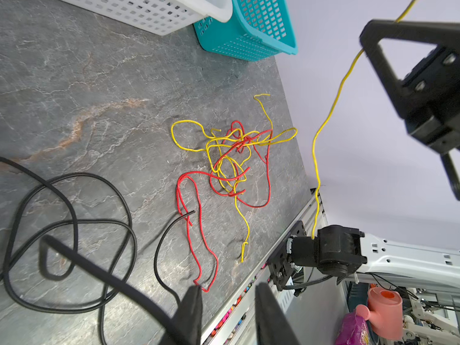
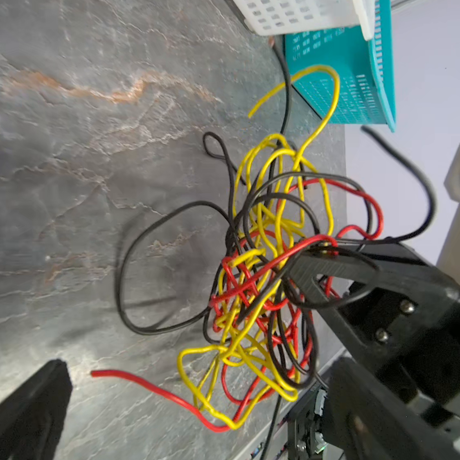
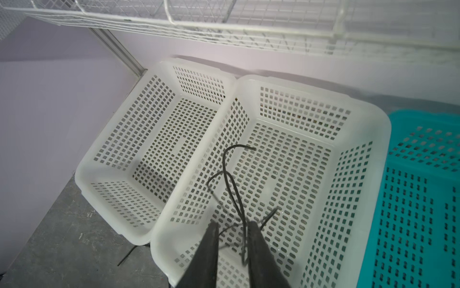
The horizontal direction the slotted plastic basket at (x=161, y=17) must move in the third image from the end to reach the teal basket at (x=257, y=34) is right.
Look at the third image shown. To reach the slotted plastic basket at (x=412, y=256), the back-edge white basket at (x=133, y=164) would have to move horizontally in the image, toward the right.
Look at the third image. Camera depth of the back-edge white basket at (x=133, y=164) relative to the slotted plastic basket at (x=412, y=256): farther.
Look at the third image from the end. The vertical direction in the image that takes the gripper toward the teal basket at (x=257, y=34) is up.
